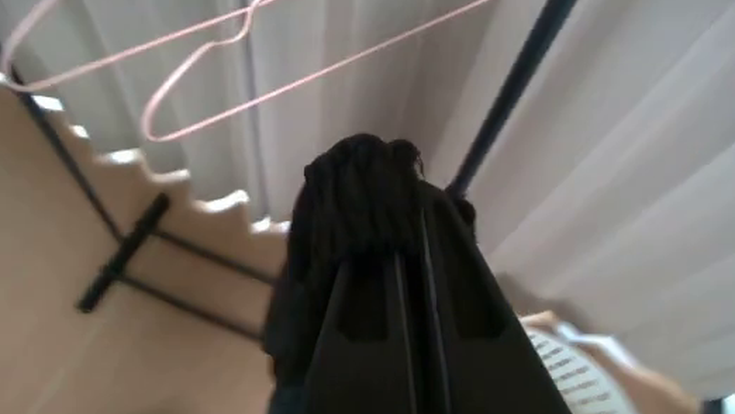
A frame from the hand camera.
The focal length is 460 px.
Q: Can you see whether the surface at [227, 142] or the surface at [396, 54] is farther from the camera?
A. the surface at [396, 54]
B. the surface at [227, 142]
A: B.
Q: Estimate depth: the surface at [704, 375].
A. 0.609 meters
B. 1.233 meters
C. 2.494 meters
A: B.
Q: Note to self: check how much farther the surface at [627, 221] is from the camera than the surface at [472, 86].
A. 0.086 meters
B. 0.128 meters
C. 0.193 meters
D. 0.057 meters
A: B.
